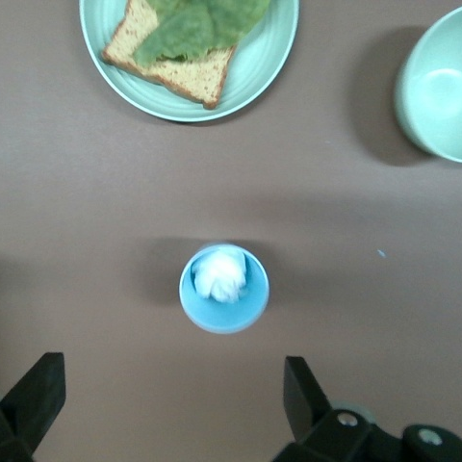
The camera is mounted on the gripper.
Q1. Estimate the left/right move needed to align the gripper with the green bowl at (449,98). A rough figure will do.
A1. right: 10 inches

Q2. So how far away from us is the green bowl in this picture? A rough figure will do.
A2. about 14 inches

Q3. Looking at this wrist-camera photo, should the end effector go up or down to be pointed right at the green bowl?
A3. up

